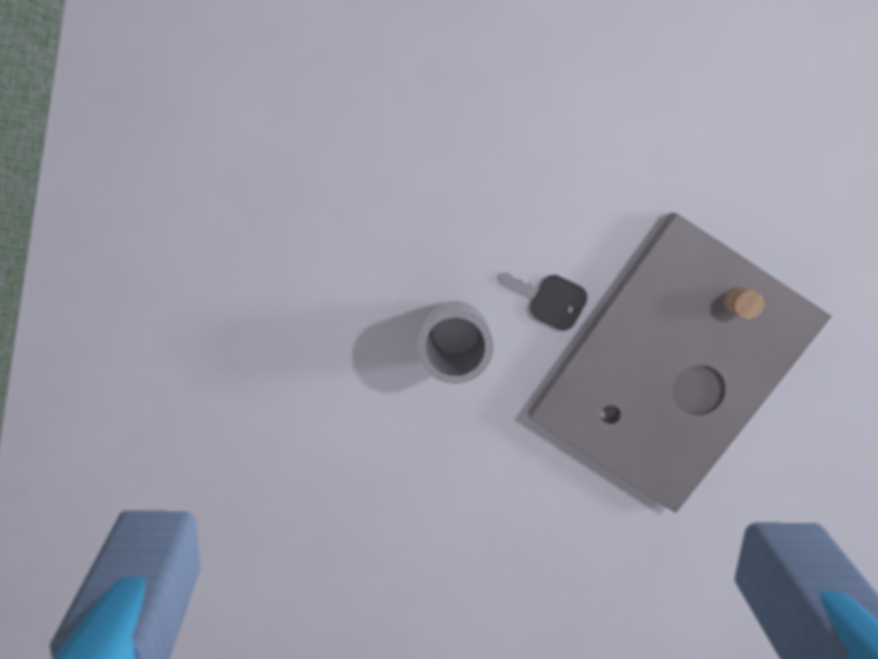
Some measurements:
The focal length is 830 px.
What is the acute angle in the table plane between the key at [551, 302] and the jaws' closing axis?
Approximately 24 degrees
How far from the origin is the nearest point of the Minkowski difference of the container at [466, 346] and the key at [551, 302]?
Approximately 19 millimeters
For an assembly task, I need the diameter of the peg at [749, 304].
Approximately 13 millimeters
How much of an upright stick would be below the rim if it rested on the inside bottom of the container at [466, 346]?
Approximately 48 millimeters
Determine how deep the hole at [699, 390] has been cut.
Approximately 5 millimeters
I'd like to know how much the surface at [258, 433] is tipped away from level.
Approximately 0 degrees
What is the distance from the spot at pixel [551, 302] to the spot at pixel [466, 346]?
Approximately 49 millimeters
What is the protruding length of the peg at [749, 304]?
Approximately 17 millimeters
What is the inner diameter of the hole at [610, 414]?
Approximately 11 millimeters
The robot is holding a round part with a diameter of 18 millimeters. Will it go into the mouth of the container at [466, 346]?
Yes
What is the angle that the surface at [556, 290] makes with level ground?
Approximately 0 degrees
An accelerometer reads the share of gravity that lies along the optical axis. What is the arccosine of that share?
Approximately 9 degrees
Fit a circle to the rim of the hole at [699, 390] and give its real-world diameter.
Approximately 26 millimeters
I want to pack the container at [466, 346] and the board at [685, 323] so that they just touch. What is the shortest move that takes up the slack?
Approximately 40 millimeters
